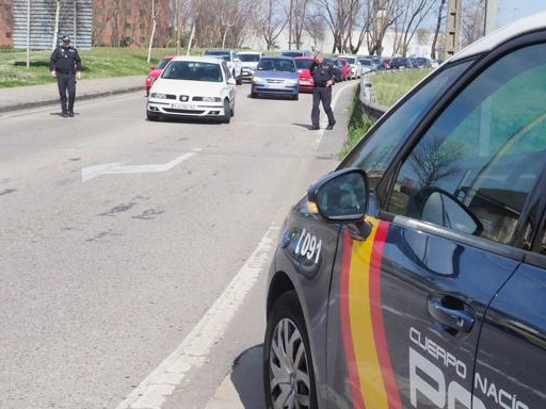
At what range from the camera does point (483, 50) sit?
2.82 metres

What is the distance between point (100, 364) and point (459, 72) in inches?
116

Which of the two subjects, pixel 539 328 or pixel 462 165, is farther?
pixel 462 165

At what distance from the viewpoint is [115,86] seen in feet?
118

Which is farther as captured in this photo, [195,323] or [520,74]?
[195,323]

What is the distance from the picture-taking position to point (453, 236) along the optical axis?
2.57 meters

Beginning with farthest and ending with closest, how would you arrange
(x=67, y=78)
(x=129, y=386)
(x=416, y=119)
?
(x=67, y=78) → (x=129, y=386) → (x=416, y=119)

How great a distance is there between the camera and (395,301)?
2.69 m

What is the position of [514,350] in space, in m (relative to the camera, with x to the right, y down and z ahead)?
(0.56, 0.34, 2.04)

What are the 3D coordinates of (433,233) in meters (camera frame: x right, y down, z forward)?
(0.49, 0.09, 2.69)

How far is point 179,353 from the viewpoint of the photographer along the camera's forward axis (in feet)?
17.5

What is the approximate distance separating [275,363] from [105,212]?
619 centimetres

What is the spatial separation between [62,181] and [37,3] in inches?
1658

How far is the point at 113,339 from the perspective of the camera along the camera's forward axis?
5508 millimetres

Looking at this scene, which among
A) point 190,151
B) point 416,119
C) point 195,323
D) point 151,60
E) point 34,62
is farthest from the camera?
point 151,60

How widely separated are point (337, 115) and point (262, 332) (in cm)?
2138

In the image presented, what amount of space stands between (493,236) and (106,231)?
267 inches

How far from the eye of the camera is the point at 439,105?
9.86ft

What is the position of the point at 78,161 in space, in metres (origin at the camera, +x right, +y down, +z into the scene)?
(-3.08, -0.68, 14.01)

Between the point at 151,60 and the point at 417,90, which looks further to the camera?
the point at 151,60

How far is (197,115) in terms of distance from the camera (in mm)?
21616

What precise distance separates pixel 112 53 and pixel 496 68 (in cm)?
6379

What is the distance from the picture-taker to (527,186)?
2.39m
